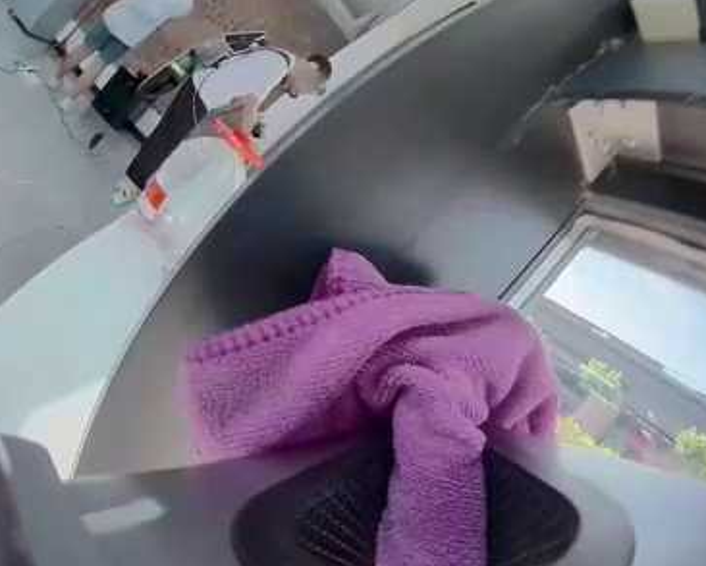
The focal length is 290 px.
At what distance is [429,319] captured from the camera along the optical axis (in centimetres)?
9.3

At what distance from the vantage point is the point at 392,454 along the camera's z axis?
0.084 meters

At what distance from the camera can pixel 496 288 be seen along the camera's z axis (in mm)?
126

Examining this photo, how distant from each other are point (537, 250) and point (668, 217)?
0.066 metres

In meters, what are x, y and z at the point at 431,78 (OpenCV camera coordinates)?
(0.022, -0.069, 0.085)

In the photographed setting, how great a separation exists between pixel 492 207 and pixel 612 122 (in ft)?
0.266

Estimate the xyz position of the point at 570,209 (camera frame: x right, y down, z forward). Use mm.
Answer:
(108, -39, 119)

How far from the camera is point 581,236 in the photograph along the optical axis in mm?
129

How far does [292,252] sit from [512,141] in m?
0.094

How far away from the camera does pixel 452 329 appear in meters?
0.092

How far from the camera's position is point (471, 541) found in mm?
64

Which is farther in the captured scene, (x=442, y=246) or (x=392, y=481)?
(x=442, y=246)

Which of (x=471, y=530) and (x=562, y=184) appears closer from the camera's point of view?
(x=471, y=530)

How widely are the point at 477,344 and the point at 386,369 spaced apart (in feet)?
0.101

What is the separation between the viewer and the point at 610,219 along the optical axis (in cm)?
11.2

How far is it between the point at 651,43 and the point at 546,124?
0.073 meters

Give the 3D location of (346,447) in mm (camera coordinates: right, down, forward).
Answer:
(-4, 49, 84)

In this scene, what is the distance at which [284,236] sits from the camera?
9.6 centimetres

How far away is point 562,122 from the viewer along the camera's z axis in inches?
3.88

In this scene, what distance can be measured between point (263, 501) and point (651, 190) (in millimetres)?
187
